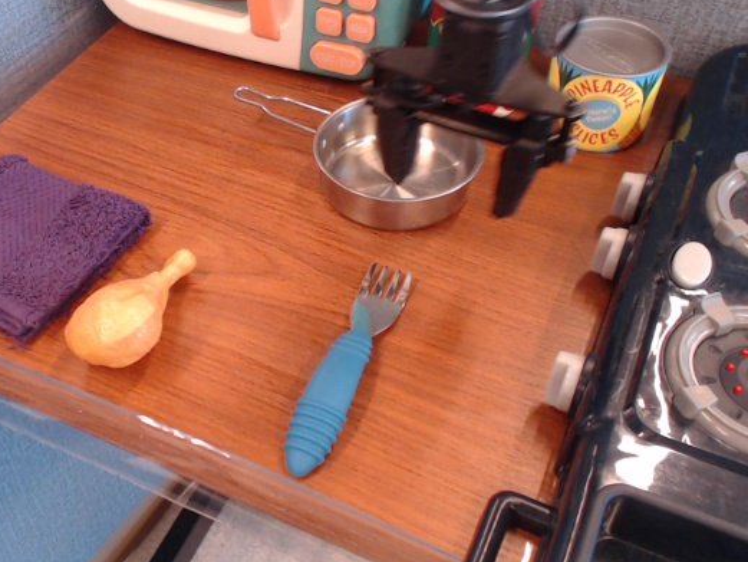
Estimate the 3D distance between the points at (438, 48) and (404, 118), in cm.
4.4
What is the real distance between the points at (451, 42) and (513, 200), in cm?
8.1
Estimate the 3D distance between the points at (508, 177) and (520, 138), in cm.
2.1
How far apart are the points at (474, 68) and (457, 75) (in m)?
0.009
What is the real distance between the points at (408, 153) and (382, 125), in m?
0.032
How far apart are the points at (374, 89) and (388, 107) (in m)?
0.016
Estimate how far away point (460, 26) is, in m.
0.362
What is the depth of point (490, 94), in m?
0.378
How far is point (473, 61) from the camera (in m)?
0.370
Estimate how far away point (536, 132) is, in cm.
38.3
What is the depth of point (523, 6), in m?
0.349
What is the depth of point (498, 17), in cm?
34.6
